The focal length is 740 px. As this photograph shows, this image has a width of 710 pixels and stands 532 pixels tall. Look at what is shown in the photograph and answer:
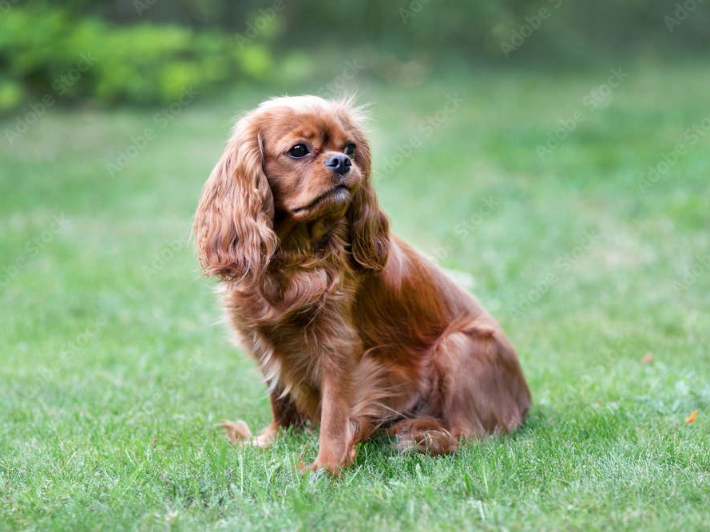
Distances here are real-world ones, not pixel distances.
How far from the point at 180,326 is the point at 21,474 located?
2707mm

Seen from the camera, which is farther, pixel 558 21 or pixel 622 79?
pixel 558 21

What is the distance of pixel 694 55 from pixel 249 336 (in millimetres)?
17640

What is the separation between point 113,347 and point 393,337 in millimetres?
2680

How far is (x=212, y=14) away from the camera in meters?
16.1

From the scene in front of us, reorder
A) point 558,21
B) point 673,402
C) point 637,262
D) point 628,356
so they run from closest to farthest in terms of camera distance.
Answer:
point 673,402, point 628,356, point 637,262, point 558,21

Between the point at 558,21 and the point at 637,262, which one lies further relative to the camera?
the point at 558,21

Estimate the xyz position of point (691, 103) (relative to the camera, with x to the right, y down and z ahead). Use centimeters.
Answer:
(561, -272, 1232)

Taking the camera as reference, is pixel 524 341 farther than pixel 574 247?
No

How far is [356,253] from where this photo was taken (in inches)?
136

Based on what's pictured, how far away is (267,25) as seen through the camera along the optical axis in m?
15.6

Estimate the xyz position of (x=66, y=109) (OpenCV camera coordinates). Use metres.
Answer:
(-4.82, -2.62, 12.46)

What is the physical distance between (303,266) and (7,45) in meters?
10.7

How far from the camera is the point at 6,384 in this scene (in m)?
4.73

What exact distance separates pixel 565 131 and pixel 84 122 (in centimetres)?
753

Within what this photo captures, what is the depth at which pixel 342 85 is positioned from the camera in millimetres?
14183

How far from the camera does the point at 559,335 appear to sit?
5.63 meters

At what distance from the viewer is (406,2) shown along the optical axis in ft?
52.4

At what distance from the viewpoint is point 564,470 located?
3.19m

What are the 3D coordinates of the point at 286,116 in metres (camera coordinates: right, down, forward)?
(-0.31, -0.67, 3.32)

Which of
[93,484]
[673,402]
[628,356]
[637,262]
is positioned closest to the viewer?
[93,484]

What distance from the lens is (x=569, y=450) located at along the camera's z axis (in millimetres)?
3408

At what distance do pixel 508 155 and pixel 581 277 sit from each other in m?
3.84
